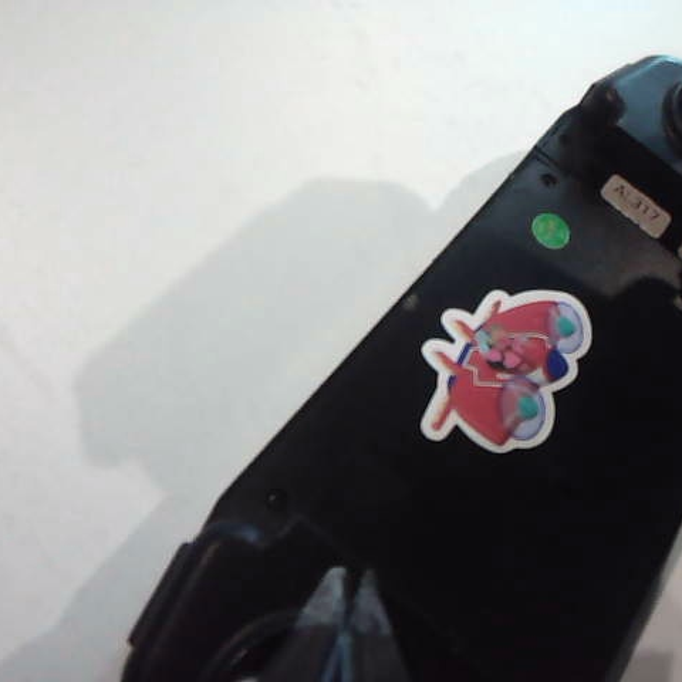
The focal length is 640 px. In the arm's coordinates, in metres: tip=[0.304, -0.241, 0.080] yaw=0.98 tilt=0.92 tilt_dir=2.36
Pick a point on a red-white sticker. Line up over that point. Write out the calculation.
Red-white sticker: pixel (503, 367)
Spot straight below the gripper: (309, 603)
Offset right in the image ≈ 0.035 m
Offset up in the image ≈ 0.049 m
Image right, in the arm's axes = (cos(yaw), sin(yaw)) = (cos(0.98), sin(0.98)) = (0.557, 0.830)
Image up, in the arm's axes = (-sin(yaw), cos(yaw)) = (-0.830, 0.557)
Move = offset right * image right + offset up * image up = 0.035 * (0.557, 0.830) + 0.049 * (-0.830, 0.557) = (-0.021, 0.056) m
Goal = tip + move = (0.304, -0.241) + (-0.021, 0.056) = (0.283, -0.185) m
Distance to move = sqrt((-0.021)^2 + 0.056^2) = 0.060 m
Already lined up (within 0.02 m)? 0.060 >= 0.02, so no
